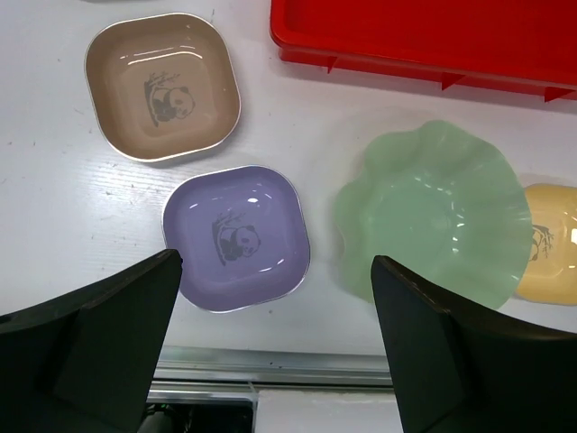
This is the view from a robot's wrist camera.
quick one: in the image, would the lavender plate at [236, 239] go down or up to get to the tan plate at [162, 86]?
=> up
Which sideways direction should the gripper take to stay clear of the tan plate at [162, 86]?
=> right
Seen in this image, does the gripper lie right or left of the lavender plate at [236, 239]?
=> right
